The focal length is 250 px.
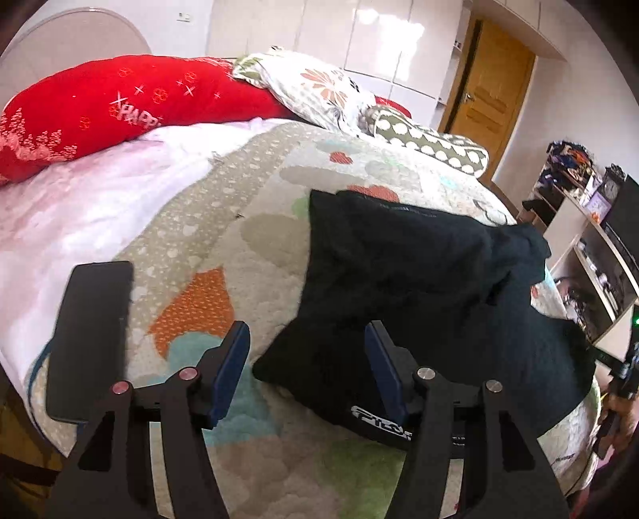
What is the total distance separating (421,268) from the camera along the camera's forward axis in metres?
0.236

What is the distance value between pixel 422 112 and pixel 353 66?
0.719 m

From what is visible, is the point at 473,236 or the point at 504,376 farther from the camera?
the point at 473,236

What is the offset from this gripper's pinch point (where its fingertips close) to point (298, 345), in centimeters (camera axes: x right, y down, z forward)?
(-0.6, 2.3, 3.3)

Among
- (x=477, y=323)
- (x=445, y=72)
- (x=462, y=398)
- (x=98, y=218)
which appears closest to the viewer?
(x=462, y=398)

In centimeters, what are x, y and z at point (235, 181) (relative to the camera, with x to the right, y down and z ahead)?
(-10.6, -11.8, 34.1)

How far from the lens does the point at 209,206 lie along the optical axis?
11.29 inches

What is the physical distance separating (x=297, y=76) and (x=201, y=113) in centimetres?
27.5

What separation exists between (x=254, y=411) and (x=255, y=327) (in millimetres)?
66

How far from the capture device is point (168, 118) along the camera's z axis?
46.1 cm

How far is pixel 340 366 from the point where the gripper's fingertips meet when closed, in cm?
4.7

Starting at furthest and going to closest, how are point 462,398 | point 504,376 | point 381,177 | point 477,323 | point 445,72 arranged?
point 445,72, point 381,177, point 477,323, point 504,376, point 462,398

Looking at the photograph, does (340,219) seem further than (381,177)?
No

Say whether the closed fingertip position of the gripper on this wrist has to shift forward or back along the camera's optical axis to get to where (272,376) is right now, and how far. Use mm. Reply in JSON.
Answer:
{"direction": "forward", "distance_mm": 20}

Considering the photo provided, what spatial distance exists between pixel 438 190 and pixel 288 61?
1.808ft

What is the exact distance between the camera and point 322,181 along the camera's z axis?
0.384 metres

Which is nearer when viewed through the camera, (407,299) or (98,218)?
(407,299)

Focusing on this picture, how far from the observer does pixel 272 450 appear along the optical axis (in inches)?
4.76

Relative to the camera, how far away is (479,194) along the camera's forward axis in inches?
20.74

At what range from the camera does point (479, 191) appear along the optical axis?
1.776 feet

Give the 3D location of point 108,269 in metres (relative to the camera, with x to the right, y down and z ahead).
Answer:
(-0.196, 0.008, 0.186)

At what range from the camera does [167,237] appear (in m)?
0.238

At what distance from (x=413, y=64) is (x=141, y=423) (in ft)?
7.775

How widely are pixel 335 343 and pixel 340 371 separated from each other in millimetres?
22

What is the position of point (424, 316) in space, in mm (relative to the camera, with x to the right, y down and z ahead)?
(100, 47, 191)

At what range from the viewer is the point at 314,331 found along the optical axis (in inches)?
6.76

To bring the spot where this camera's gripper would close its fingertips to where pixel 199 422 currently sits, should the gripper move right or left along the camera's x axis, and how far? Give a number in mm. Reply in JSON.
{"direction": "left", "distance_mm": 33}
